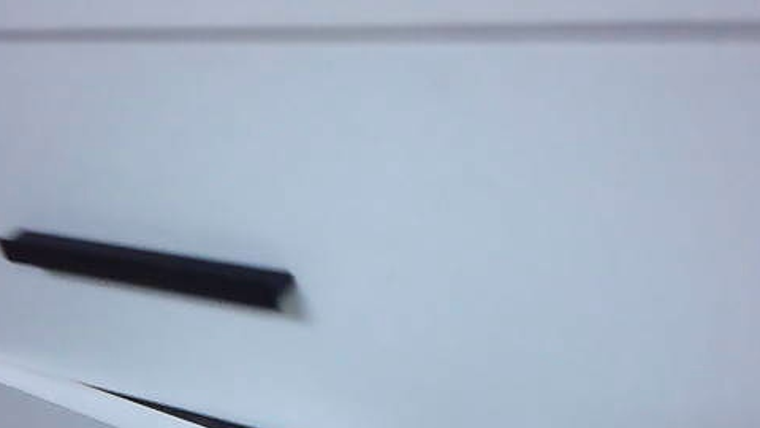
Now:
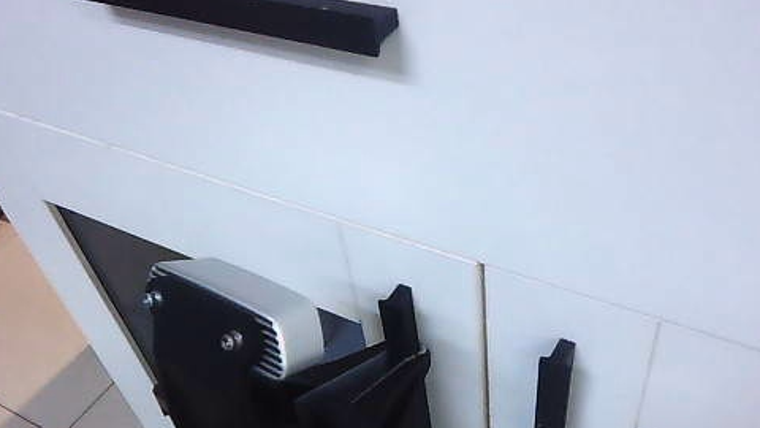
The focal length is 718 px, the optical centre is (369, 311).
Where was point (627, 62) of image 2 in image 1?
[472, 312]
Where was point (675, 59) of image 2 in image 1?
[505, 311]
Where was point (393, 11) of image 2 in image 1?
[290, 277]
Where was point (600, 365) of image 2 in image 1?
out of view
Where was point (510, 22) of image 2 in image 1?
[380, 284]
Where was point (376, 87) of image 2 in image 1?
[279, 327]
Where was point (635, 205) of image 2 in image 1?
[499, 413]
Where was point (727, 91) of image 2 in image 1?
[547, 333]
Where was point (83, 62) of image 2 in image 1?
[15, 306]
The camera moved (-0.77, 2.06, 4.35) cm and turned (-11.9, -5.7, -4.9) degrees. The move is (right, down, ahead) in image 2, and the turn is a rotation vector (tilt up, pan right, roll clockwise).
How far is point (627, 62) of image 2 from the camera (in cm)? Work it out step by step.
Same point in image 1: (472, 312)
Lens distortion: small
Corrected for the turn = (472, 312) rotated by (11.9, 5.7, 4.9) degrees = (555, 172)
Shift in y = 172 - 62 = 110 px
Pixels from centre = 172 - 311 = -139 px
Depth = (focal length * move down - pixels from centre * move ahead) / shift = (718 * 2.06 - (-139) * 4.35) / 110 = (1479.08 - (-604.65)) / 110 = 2083.73 / 110 = 18.9 cm
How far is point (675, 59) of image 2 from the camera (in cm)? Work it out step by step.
Same point in image 1: (505, 311)
Lens distortion: small
Corrected for the turn = (505, 311) rotated by (11.9, 5.7, 4.9) degrees = (590, 173)
Shift in y = 173 - 59 = 114 px
Pixels from centre = 173 - 311 = -138 px
Depth = (focal length * move down - pixels from centre * move ahead) / shift = (718 * 2.06 - (-138) * 4.35) / 114 = (1479.08 - (-600.3)) / 114 = 2079.38 / 114 = 18.2 cm
